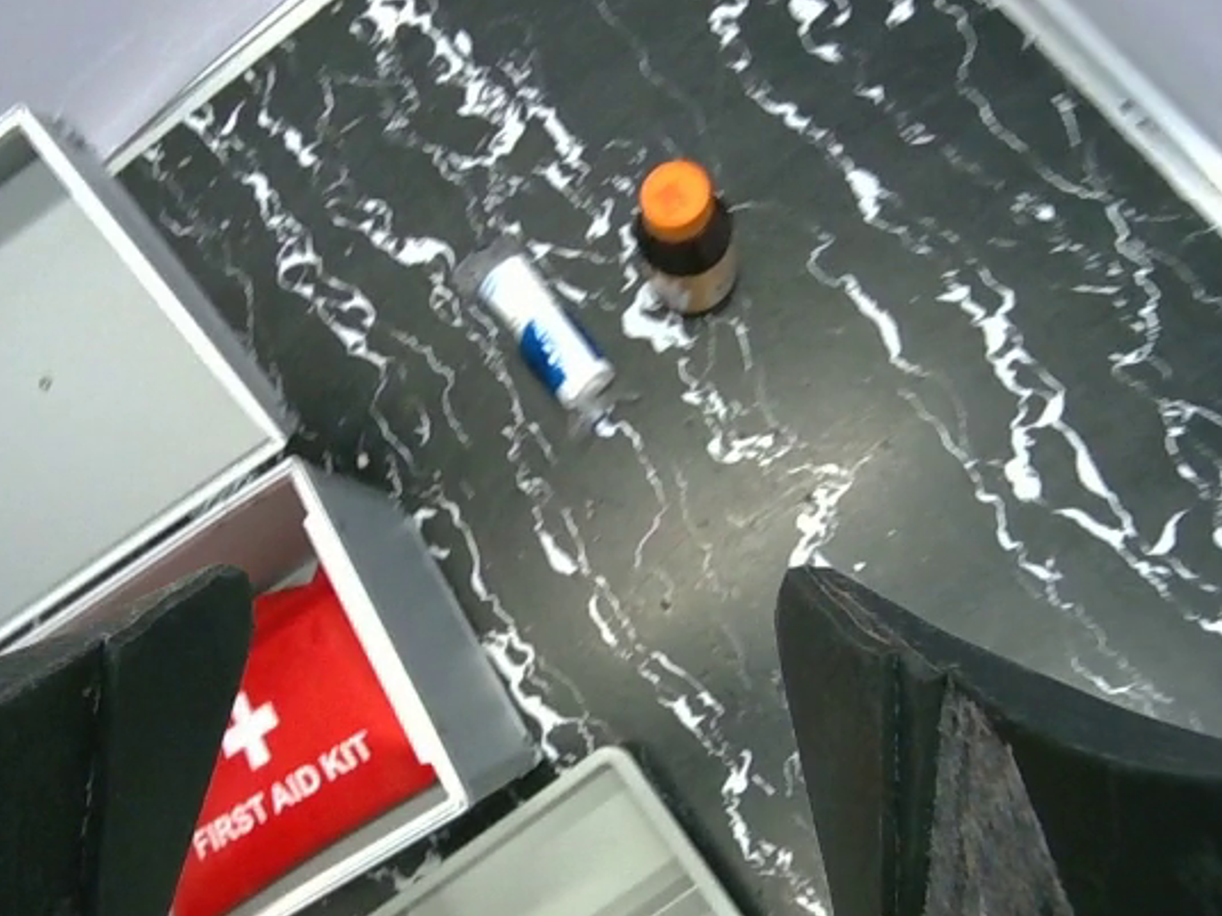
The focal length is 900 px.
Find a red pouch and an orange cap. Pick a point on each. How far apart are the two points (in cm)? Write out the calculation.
Red pouch: at (318, 759), depth: about 43.0 cm
Orange cap: at (679, 199), depth: about 37.3 cm
Difference across the image: about 30.0 cm
Depth difference = 43.0 - 37.3 = 5.7 cm
Straight-line distance = sqrt(difference across the image^2 + depth difference^2) = sqrt(30.0^2 + 5.7^2) = 30.5 cm
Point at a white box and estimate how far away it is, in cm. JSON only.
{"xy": [60, 437], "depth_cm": 38.7}
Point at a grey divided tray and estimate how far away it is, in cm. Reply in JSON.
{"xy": [583, 912], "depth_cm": 43.2}
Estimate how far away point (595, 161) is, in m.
0.491
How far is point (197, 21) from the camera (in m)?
0.547
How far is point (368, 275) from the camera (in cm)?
51.1
